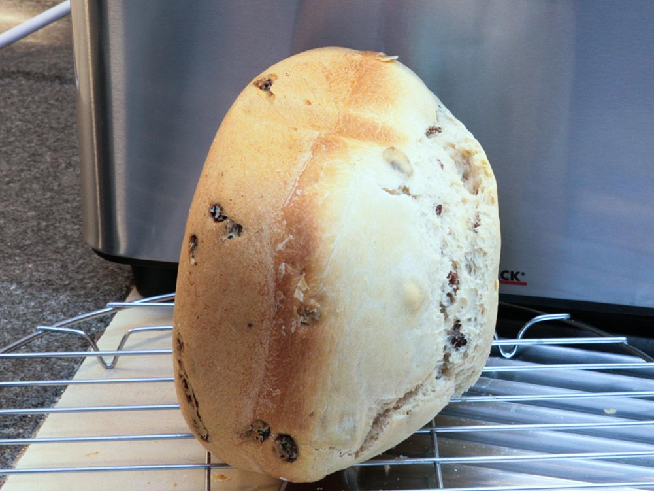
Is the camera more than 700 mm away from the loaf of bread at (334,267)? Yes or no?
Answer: no
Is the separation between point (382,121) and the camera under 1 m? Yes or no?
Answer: yes
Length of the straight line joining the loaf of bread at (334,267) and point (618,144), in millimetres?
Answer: 199 mm
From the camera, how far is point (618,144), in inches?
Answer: 22.6 in
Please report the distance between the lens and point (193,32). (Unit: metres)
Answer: 0.560 m
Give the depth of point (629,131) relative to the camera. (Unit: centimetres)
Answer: 57.0 cm
